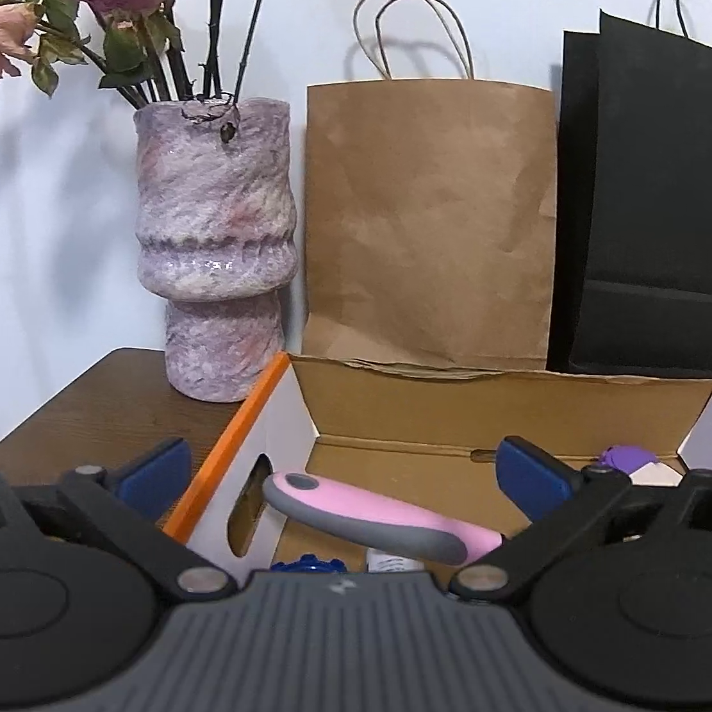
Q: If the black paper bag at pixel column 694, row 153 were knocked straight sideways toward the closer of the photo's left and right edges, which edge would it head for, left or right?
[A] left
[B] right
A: B
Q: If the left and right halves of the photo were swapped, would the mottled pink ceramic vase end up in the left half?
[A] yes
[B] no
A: B
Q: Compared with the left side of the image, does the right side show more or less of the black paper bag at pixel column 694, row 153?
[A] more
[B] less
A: A
